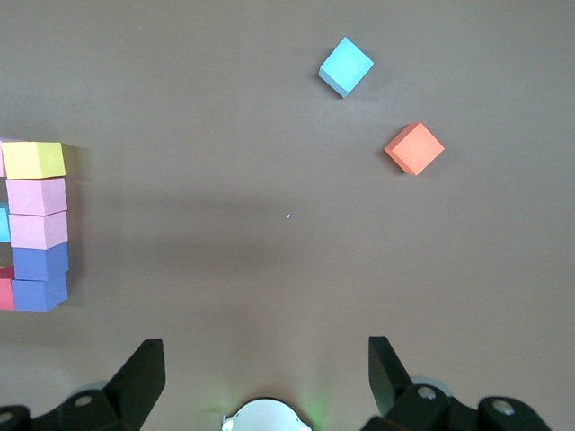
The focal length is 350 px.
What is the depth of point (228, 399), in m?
0.73
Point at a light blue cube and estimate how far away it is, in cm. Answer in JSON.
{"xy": [346, 65], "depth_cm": 53.5}
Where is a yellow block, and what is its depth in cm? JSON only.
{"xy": [29, 161], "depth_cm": 57.6}
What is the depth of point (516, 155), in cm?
61.0
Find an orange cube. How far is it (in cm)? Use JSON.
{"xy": [414, 148], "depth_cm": 55.8}
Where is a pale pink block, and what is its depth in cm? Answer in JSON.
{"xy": [42, 233], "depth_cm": 60.3}
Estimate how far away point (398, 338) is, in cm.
68.9
